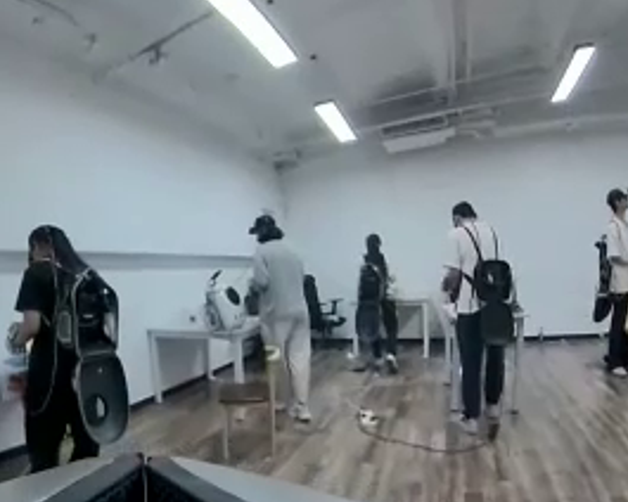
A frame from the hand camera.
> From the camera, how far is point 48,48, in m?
1.978
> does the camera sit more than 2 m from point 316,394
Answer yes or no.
Yes.
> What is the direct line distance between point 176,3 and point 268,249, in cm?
200.0
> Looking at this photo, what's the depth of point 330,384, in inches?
143.8
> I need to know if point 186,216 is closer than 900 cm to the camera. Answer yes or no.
Yes.
